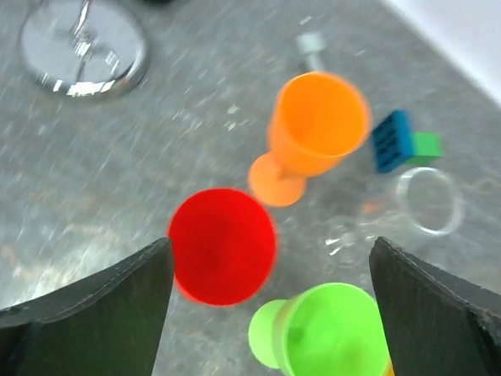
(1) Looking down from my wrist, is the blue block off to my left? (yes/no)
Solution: no
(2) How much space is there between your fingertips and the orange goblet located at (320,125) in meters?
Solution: My estimate: 0.251 m.
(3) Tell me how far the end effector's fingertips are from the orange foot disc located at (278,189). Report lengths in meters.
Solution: Around 0.313 m, I'd say.
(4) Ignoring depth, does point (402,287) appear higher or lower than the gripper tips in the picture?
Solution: Point (402,287) is lower in the picture.
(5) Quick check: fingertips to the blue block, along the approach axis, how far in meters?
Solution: 0.283 m in the pointing direction.
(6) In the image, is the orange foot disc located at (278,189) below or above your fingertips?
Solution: In the image, the orange foot disc located at (278,189) is above the fingertips.
